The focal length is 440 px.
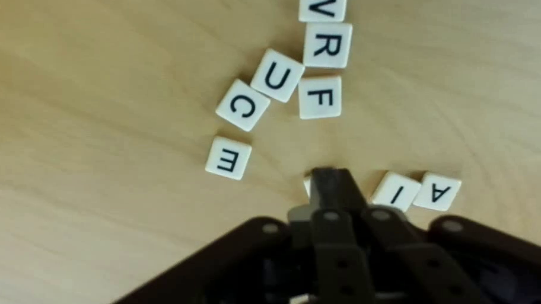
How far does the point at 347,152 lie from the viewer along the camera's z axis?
0.211 meters

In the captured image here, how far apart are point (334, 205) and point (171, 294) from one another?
0.202 feet

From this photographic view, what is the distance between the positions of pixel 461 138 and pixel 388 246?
119mm

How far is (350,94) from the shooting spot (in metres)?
0.198

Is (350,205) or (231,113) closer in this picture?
(350,205)

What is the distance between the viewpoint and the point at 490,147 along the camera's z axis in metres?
0.213

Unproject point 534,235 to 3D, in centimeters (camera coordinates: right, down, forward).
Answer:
(14.1, 4.5, 23.8)

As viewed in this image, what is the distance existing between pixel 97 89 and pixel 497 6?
6.88 inches

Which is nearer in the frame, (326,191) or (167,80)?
(326,191)

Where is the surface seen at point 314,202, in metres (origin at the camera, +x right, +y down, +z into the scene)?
(0.015, 0.018, 0.153)

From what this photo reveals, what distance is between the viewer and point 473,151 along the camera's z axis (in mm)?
214

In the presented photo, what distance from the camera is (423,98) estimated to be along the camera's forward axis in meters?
0.200

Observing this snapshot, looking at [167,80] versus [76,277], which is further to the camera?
[76,277]

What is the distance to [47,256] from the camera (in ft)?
0.763

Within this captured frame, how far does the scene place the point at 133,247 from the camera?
9.12 inches

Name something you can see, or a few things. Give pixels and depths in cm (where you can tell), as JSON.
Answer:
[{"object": "desk", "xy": [51, 213], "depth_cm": 22.0}, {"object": "ninth tile", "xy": [306, 185]}]

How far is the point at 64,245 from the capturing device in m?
0.229

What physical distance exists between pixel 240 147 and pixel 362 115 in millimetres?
59
